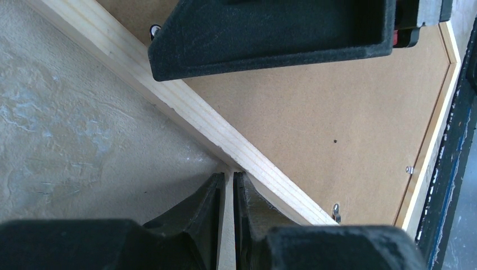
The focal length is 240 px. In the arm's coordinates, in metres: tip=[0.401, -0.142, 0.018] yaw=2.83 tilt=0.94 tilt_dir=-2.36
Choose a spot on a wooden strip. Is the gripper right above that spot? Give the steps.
Wooden strip: pixel (78, 17)
Spot straight below the gripper: (226, 177)
Error right in the picture ≈ -0.076 m
Error up in the picture ≈ 0.072 m
Picture right, in the arm's axes = (cos(yaw), sin(yaw)) = (cos(2.83), sin(2.83)) = (-0.952, 0.307)
Picture up, in the arm's axes = (-sin(yaw), cos(yaw)) = (-0.307, -0.952)
Move = error right × picture right + error up × picture up = -0.076 × (-0.952, 0.307) + 0.072 × (-0.307, -0.952) = (0.050, -0.092) m
Goal = tip + move = (0.401, -0.142) + (0.050, -0.092) = (0.451, -0.234) m
Distance to move = √(0.050² + (-0.092)²) = 0.105 m
Lined up (within 0.02 m)? 0.105 ≥ 0.02, so no
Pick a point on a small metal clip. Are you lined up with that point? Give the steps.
Small metal clip: pixel (337, 216)
Spot straight below the gripper: (226, 177)
Error right in the picture ≈ 0.112 m
Error up in the picture ≈ -0.048 m
Picture right, in the arm's axes = (cos(yaw), sin(yaw)) = (cos(2.83), sin(2.83)) = (-0.952, 0.307)
Picture up, in the arm's axes = (-sin(yaw), cos(yaw)) = (-0.307, -0.952)
Move = error right × picture right + error up × picture up = 0.112 × (-0.952, 0.307) + (-0.048) × (-0.307, -0.952) = (-0.092, 0.080) m
Goal = tip + move = (0.401, -0.142) + (-0.092, 0.080) = (0.309, -0.062) m
Distance to move = √((-0.092)² + 0.080²) = 0.122 m
Lined up (within 0.02 m)? 0.122 ≥ 0.02, so no
